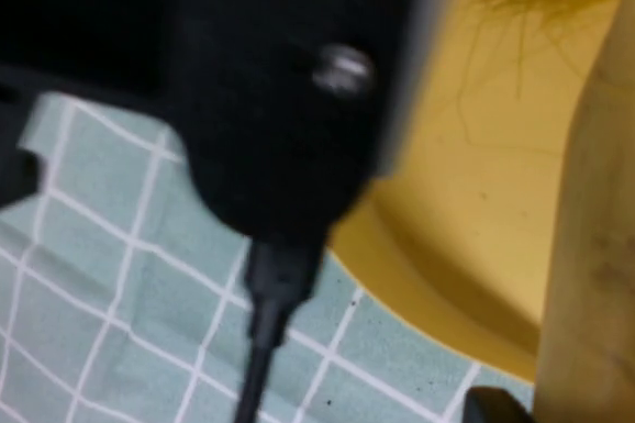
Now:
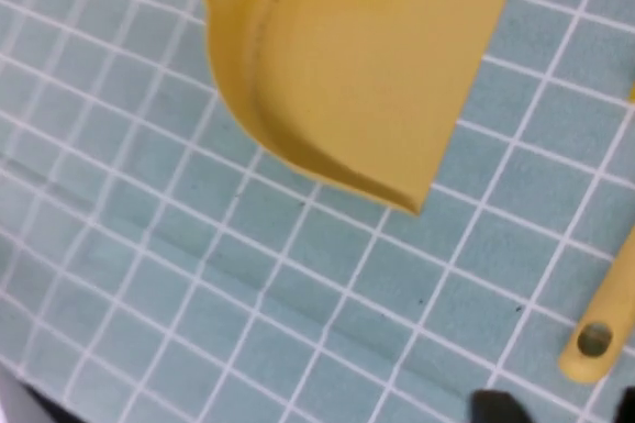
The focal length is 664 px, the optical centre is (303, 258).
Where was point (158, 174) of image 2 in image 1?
[206, 251]
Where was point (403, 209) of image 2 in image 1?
out of view
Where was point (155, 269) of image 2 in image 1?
[223, 406]
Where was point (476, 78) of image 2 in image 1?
out of view
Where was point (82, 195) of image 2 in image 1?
[87, 274]
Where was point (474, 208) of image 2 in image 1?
out of view
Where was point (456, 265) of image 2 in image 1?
out of view
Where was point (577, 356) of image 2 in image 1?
out of view
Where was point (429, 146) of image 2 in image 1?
out of view
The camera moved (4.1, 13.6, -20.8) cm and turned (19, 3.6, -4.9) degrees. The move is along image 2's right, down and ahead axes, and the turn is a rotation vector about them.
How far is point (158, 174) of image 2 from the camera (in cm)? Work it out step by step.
Same point in image 1: (206, 251)
Lens distortion: small
Corrected for the turn = (206, 251) rotated by (-19, -3.6, 4.9) degrees = (148, 469)
Shift in y = 469 - 174 = 295 px
Pixels from centre = 469 - 258 = 211 px
Depth = (focal length * move down - pixels from centre * move ahead) / shift = (664 * 13.6 - 211 * (-20.8)) / 295 = (9030.4 - (-4388.8)) / 295 = 13419.2 / 295 = 45.5 cm
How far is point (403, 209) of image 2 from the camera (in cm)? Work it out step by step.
Same point in image 1: out of view, so can't triangulate
Estimated depth ≈ 38.8 cm
